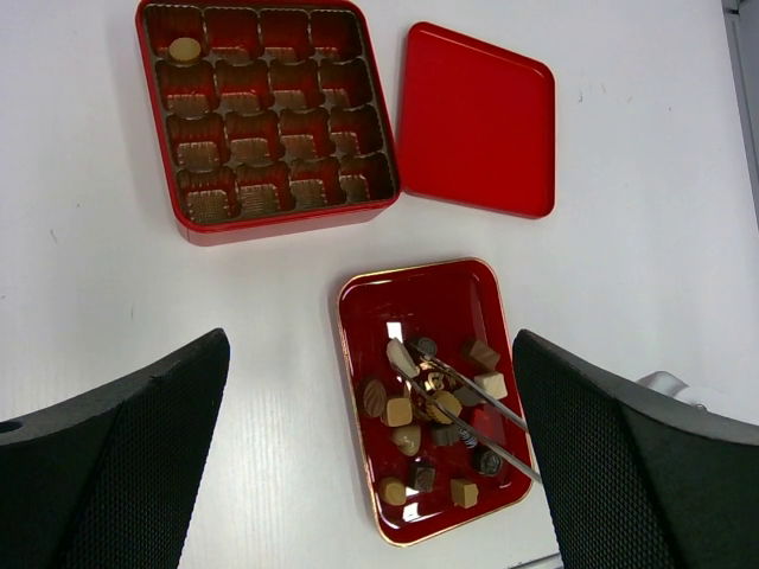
**The shallow red tray located at (446, 302) — depth?
A) 9.2 inches
B) 18.0 inches**
B)

**Test item: indicate whether the shallow red tray located at (446, 302) is located left or right of the gripper.
A) left
B) right**
B)

**Is the red lid located at (478, 113) found on the right side of the jaws from the camera's view?
A) No
B) Yes**
B)

